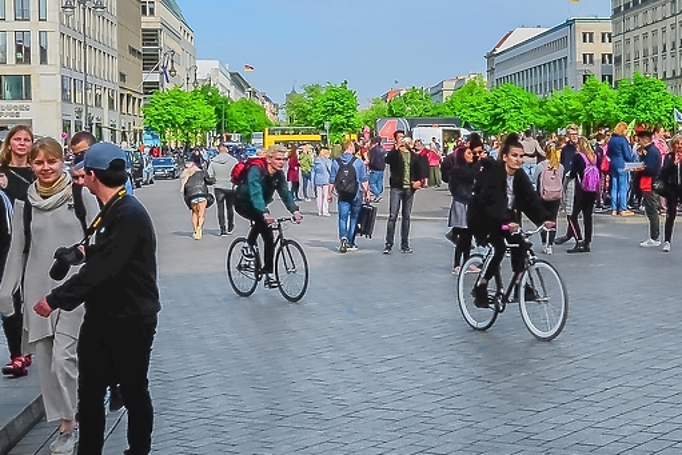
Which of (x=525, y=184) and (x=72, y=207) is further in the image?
(x=525, y=184)

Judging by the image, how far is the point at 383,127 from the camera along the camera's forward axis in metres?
73.0

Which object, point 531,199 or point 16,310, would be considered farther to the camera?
point 531,199

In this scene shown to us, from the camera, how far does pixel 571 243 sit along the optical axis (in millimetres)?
23238

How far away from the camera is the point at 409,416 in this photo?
27.3ft

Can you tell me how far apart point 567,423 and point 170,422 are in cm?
239

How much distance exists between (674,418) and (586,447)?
3.33ft

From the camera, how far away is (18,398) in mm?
8603

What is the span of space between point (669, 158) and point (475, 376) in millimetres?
11614

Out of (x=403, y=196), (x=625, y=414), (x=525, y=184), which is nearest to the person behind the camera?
(x=625, y=414)

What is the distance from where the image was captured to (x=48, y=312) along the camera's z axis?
637 cm

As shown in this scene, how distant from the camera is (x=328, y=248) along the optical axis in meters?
23.0

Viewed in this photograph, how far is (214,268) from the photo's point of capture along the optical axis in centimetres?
1969

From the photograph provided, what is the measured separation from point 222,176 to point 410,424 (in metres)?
19.5

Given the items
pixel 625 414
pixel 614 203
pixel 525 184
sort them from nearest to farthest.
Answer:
pixel 625 414, pixel 525 184, pixel 614 203

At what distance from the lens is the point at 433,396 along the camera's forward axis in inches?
355

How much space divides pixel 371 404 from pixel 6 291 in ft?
8.41

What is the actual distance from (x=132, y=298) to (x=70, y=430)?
129cm

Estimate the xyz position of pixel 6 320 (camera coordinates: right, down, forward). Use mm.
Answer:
(-2376, 662, 9522)

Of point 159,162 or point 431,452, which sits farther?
point 159,162

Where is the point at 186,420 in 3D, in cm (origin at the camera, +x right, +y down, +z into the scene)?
(-95, 119, 831)

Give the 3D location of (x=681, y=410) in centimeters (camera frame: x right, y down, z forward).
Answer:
(208, 112, 841)

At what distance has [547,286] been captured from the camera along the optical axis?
11.7 metres
